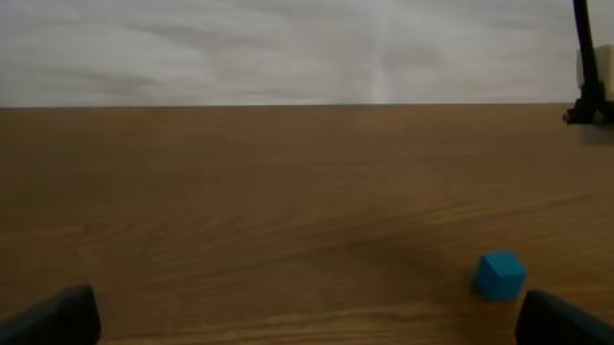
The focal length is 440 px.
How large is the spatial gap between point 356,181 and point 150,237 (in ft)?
0.728

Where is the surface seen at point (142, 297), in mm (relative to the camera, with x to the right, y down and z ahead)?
(-121, 92, 323)

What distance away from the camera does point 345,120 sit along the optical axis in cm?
61.6

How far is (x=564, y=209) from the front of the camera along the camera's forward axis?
46.9 centimetres

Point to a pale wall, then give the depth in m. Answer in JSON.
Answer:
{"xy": [218, 4], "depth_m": 0.556}

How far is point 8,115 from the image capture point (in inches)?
21.71

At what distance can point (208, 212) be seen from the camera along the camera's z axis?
0.415 metres

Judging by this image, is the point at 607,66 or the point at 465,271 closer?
the point at 607,66

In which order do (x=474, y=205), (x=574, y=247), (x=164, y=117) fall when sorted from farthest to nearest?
1. (x=164, y=117)
2. (x=474, y=205)
3. (x=574, y=247)

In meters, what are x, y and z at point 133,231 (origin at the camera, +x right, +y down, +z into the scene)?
(-0.152, 0.051, 0.384)

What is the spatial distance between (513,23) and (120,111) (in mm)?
585

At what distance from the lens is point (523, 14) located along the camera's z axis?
64.3 cm

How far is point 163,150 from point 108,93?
0.514 feet

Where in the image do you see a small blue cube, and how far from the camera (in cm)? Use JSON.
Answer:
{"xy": [500, 275], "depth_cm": 34.0}

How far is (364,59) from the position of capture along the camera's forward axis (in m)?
0.637

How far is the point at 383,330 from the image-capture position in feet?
1.037

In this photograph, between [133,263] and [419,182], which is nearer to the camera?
[133,263]

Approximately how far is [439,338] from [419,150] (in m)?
0.287

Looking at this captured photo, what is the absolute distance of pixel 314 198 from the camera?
449 millimetres
